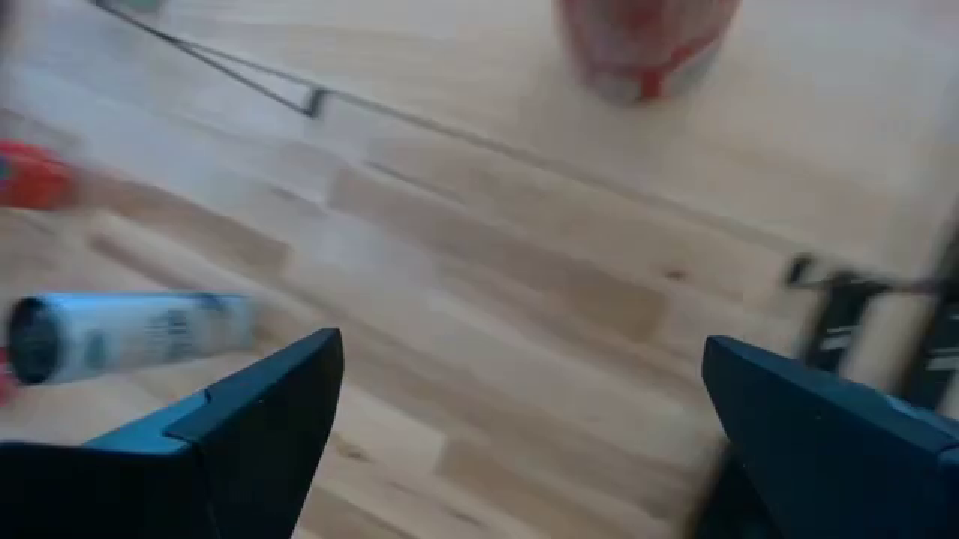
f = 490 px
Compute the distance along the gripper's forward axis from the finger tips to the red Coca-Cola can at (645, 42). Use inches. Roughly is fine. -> 3
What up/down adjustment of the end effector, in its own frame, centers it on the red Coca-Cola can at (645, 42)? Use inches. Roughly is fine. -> up 3
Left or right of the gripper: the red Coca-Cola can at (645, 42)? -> right
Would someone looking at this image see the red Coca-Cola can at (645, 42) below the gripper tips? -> no
